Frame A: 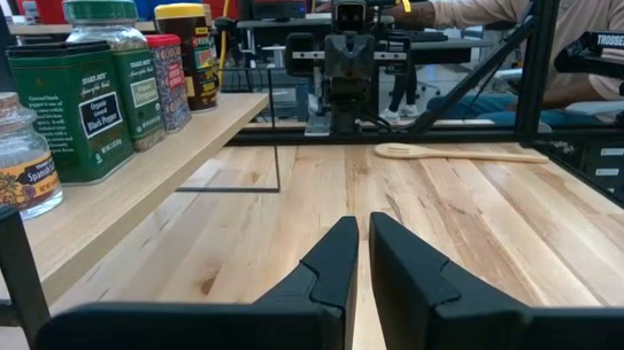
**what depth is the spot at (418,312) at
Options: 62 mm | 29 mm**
62 mm

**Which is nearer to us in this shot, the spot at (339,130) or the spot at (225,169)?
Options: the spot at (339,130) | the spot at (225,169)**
the spot at (225,169)

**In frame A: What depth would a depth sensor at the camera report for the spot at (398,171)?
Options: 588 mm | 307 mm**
588 mm

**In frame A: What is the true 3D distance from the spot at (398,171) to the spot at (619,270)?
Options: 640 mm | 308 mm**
308 mm

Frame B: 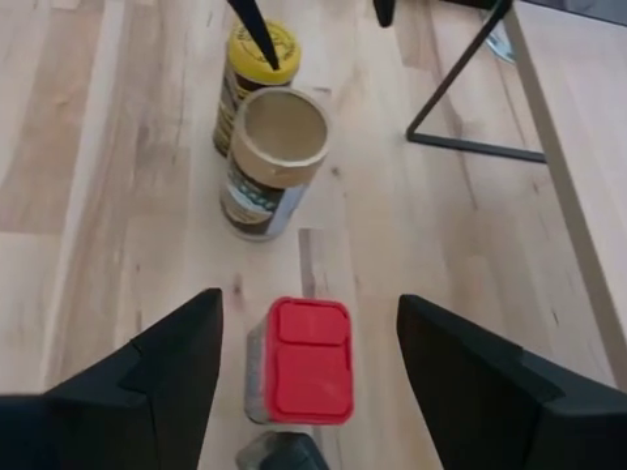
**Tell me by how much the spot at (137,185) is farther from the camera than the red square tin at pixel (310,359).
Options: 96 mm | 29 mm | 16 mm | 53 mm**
96 mm

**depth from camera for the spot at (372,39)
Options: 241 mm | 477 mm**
477 mm

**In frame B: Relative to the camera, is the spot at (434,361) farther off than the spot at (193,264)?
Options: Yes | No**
No

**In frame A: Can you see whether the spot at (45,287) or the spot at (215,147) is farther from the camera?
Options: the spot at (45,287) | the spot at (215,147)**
the spot at (215,147)

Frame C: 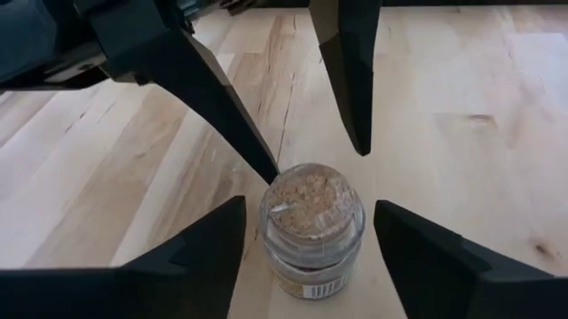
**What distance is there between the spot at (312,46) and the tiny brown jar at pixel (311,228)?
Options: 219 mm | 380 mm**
219 mm

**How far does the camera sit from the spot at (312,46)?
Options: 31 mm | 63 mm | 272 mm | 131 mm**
272 mm

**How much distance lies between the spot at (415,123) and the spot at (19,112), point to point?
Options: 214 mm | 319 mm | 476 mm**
319 mm

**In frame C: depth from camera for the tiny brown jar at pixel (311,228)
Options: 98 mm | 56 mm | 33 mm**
98 mm

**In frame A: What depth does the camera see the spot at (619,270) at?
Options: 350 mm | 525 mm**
350 mm

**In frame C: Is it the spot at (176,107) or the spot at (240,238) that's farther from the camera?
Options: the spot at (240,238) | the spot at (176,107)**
the spot at (176,107)

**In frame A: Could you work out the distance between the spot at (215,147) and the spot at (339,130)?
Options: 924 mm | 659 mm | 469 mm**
469 mm

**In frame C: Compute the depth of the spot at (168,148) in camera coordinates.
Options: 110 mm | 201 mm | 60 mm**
201 mm

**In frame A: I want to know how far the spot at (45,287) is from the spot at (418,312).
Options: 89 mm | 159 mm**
159 mm

